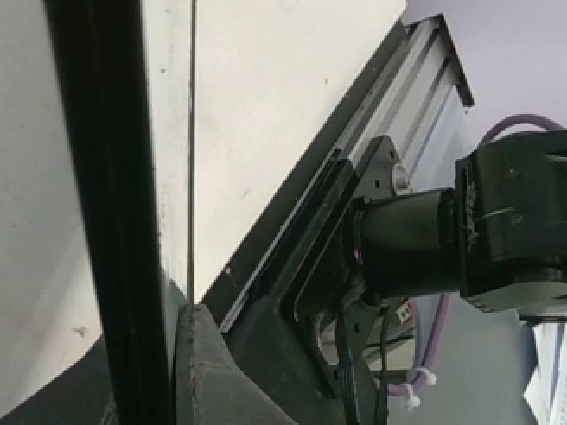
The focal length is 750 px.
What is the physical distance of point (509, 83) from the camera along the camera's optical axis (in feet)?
2.325

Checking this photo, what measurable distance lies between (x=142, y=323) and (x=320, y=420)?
0.356 meters

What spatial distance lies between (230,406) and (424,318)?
18.67 inches

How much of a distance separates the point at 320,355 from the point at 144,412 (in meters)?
0.335

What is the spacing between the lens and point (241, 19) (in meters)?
0.410

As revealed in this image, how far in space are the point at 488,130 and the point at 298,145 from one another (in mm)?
353

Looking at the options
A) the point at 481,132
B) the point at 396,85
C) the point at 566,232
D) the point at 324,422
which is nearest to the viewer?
the point at 566,232

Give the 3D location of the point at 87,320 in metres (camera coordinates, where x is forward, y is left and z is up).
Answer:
(0.278, 0.075, -0.041)

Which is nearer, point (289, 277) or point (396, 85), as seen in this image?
point (289, 277)

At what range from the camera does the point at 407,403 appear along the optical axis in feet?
1.638

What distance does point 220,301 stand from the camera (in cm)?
35.2

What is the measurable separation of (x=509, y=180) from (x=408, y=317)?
0.153 meters

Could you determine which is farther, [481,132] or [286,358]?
[481,132]

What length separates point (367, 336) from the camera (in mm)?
459

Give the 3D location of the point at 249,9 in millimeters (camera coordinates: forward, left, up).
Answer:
(421, 20, 113)

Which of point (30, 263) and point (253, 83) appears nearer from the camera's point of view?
point (30, 263)

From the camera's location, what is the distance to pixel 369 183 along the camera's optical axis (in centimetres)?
49.4

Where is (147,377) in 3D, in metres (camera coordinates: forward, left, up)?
(0.076, 0.014, -0.017)

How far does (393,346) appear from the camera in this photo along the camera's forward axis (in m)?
0.492

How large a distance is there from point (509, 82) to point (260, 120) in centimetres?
37.4

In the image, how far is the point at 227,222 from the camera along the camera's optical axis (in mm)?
368

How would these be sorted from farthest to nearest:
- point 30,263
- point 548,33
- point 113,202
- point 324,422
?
point 548,33, point 324,422, point 30,263, point 113,202

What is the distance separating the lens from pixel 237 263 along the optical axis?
14.54 inches
